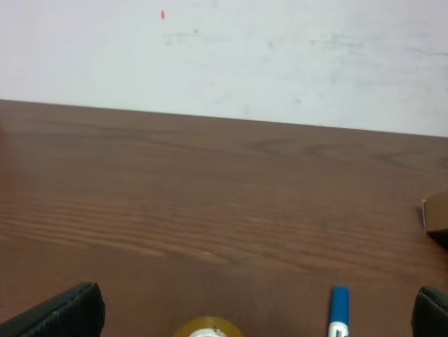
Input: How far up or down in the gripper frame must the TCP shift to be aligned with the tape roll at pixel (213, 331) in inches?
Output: down 5.0
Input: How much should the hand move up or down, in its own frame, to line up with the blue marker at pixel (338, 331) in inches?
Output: down 5.3
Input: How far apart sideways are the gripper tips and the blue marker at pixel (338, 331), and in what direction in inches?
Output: right 2.4
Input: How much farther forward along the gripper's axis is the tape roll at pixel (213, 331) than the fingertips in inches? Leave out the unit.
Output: 3.8
